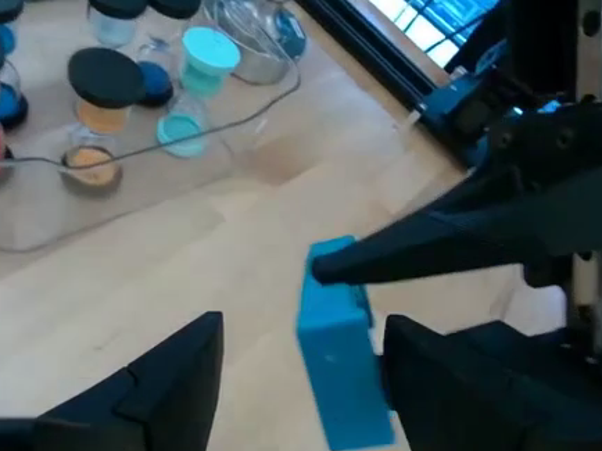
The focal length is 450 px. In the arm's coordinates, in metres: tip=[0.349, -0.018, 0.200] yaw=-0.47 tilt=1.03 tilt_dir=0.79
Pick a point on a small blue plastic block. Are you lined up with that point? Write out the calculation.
Small blue plastic block: at (334, 319)
Where the gripper would land if lowered vertically: (302, 332)
Offset right in the picture ~ 0.001 m
Offset up in the picture ~ -0.002 m
Picture right, in the arm's axes = (cos(yaw), sin(yaw)) = (cos(-0.47), sin(-0.47)) = (0.892, -0.453)
Picture up, in the arm's axes = (-sin(yaw), cos(yaw)) = (0.453, 0.892)
Move = offset right * picture right + offset up * picture up = 0.001 * (0.892, -0.453) + (-0.002) * (0.453, 0.892) = (0.000, -0.002) m
Target = tip + move = (0.349, -0.018) + (0.000, -0.002) = (0.349, -0.020) m
Length of the move = sqrt(0.000**2 + (-0.002)**2) = 0.002 m
Lined up (within 0.02 m)? 0.002 < 0.02, so yes
